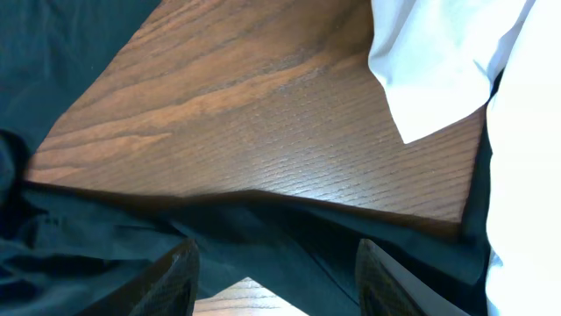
how far sideways is the black cloth at pixel x=79, y=246 from the tool tip
Write numbers in words. nineteen centimetres left
How much approach distance remains between the fingertips and the black cloth at pixel x=79, y=246? Write numbers in words. fourteen centimetres
